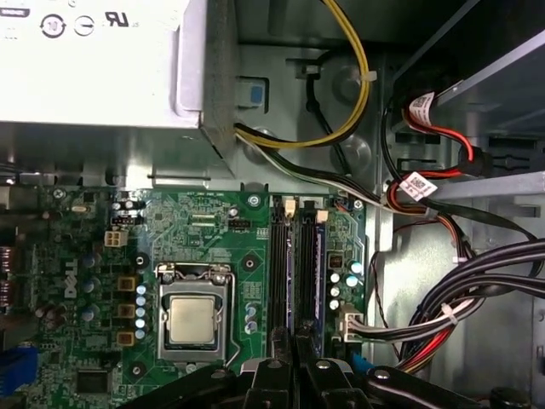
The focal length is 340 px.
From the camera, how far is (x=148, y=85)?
9.1 cm

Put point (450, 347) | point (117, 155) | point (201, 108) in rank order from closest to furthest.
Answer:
point (201, 108) → point (117, 155) → point (450, 347)

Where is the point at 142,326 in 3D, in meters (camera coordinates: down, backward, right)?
(0.078, -0.223, -0.086)

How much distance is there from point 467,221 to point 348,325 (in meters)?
0.10

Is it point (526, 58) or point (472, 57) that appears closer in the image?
point (526, 58)

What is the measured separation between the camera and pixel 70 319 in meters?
0.23

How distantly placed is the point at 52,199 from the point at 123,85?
0.18 m

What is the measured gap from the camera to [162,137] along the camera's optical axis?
0.10m

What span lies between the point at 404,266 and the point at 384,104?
0.398 ft

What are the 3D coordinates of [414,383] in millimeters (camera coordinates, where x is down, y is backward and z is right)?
(50, -95, 41)

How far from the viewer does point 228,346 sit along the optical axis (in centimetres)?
23.2

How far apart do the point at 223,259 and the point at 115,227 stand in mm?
76

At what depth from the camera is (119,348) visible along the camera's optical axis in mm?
229

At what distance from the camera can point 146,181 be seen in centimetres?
23.6

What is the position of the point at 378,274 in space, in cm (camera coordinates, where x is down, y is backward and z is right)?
(4.9, -25.1, 8.0)

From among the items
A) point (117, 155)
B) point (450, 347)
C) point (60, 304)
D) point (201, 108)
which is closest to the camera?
point (201, 108)

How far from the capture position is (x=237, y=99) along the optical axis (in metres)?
0.23

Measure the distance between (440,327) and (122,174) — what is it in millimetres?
218

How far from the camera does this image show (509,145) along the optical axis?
0.25m

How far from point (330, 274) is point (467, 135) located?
14.1 centimetres

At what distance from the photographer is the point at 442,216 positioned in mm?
210

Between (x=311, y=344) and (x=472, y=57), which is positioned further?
(x=472, y=57)

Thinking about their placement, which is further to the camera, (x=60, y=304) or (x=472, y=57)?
(x=60, y=304)
